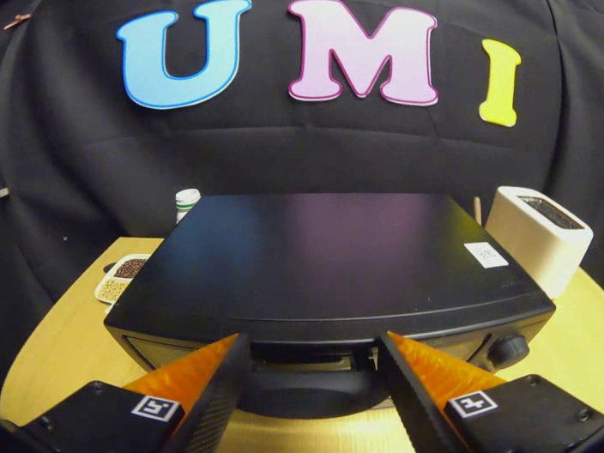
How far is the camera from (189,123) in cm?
56.4

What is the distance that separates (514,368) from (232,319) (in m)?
0.393

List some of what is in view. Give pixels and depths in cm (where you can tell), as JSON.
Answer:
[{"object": "small jar", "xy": [186, 202]}, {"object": "divided tray", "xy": [117, 283]}, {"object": "white box", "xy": [539, 235], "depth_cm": 32.8}, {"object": "toaster oven", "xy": [326, 270], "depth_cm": 20.2}]

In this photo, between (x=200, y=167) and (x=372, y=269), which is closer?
(x=372, y=269)

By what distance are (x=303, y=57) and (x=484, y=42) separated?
504 millimetres

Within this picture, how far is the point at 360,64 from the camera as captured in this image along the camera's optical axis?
51.0 centimetres

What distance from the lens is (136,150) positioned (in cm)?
58.0

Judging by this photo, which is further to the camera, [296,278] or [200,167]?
[200,167]

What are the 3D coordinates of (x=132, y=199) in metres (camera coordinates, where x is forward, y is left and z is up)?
(0.642, 0.460, 0.079)

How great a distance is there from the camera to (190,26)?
416mm

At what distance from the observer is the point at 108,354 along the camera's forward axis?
0.299 meters

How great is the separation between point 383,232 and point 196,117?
1.757 feet

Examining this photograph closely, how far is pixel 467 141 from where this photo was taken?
0.610 m

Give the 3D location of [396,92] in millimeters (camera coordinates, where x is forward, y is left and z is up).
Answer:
(545, -218, 359)

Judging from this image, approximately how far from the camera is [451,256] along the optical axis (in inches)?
8.13

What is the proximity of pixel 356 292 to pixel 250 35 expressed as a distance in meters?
0.618

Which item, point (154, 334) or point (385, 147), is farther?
point (385, 147)

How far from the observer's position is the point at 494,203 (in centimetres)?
46.6
